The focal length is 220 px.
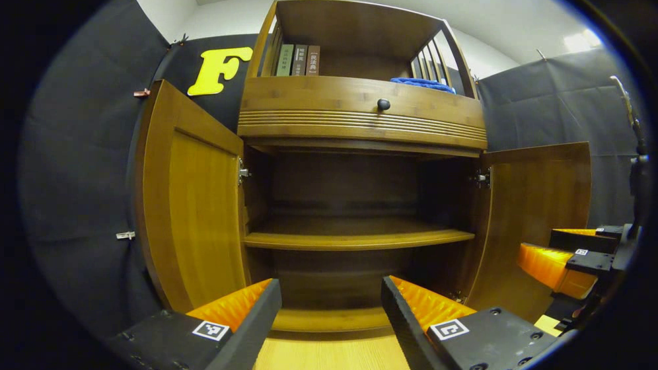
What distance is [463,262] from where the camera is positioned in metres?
0.458

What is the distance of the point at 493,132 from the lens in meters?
0.972

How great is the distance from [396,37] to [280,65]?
47.5cm

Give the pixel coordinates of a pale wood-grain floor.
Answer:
[331, 369]

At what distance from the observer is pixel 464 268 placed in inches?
17.60

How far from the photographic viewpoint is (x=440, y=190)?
2.077 feet

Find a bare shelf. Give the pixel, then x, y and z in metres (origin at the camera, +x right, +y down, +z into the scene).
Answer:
(358, 238), at (0.065, 0.136, 0.453)

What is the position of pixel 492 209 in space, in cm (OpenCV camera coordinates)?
(36.9, 6.4, 37.1)

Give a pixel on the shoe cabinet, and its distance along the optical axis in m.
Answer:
[362,113], 0.391 m

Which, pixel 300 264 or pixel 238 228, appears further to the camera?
pixel 300 264

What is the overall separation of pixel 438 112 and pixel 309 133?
28.6 cm

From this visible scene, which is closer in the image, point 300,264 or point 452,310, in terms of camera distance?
point 452,310

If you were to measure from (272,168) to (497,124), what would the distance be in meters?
1.302

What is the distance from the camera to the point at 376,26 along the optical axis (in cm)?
55.4

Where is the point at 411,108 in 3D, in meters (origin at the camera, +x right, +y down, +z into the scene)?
(0.173, -0.181, 0.393)

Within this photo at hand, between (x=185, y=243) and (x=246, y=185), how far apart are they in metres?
0.259

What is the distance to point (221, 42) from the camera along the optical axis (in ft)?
2.508

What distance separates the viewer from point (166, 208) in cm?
13.1

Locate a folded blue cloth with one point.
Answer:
(423, 83)

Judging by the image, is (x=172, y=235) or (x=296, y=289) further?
(x=296, y=289)

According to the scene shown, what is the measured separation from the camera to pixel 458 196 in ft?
1.721
